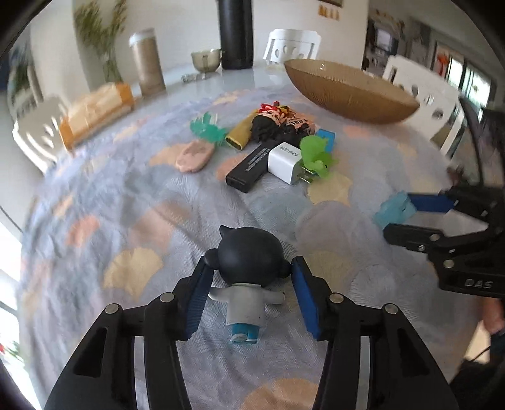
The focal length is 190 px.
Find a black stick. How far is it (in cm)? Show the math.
Pixel: (251, 164)
Endpoints: (246, 156), (264, 174)
Size in the image = √((264 - 246)² + (174 - 156)²) = 25 px
Actual size ≈ 2.4 cm
Depth = focal length × actual size / size in the image = 190 × 2.4 / 25 = 18.2 cm
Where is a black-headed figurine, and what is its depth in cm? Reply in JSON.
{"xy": [248, 278], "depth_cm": 10.3}
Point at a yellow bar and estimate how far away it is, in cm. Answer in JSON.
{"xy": [240, 134], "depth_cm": 21.0}
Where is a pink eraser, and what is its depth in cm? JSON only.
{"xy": [194, 156], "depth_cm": 19.3}
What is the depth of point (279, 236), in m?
0.14
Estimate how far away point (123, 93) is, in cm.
30.2
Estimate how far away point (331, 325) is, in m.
0.06
